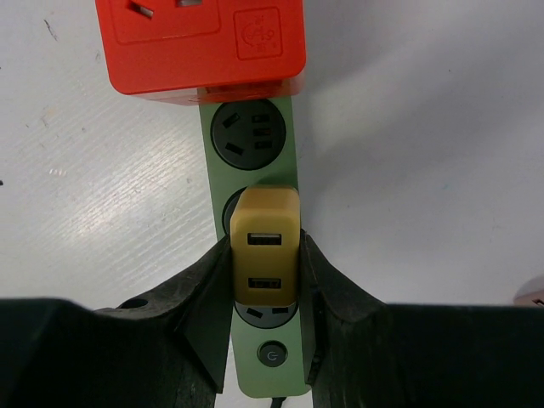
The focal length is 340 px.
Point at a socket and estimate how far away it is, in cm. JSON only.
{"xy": [248, 127], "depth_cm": 16.1}
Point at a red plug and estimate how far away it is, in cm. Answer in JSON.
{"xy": [176, 51], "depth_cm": 9.3}
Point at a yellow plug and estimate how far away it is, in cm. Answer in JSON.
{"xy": [265, 221], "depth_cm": 12.1}
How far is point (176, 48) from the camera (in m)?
0.09
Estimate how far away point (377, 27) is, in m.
0.18
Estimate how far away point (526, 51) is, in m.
0.18
